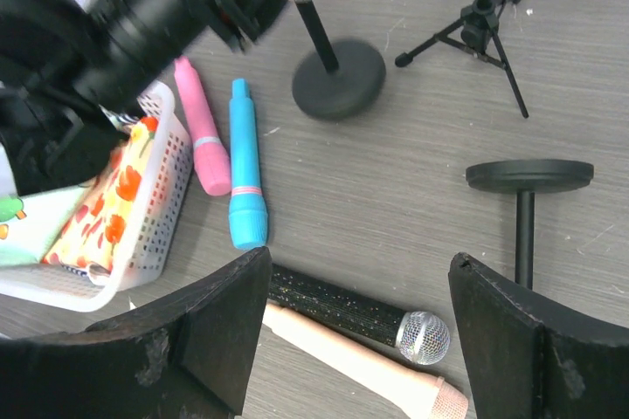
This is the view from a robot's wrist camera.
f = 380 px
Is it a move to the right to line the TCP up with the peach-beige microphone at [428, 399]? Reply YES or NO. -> YES
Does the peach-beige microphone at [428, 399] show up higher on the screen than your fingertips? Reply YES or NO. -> NO
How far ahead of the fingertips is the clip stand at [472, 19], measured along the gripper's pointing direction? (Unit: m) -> 0.312 m
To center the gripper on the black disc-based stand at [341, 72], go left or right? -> left
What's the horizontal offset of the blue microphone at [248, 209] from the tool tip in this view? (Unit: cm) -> 13.1 cm to the left
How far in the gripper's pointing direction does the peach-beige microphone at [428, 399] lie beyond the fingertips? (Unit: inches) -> 0.3 in
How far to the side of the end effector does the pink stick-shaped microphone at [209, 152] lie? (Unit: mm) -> 191 mm to the left
